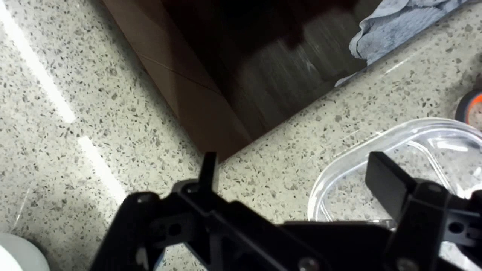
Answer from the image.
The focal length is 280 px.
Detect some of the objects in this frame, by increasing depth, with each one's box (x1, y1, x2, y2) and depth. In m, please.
black and orange ring: [455, 89, 482, 124]; 0.211 m
white round object: [0, 233, 50, 271]; 0.220 m
clear plastic container: [308, 118, 482, 270]; 0.227 m
gray towel: [349, 0, 468, 65]; 0.313 m

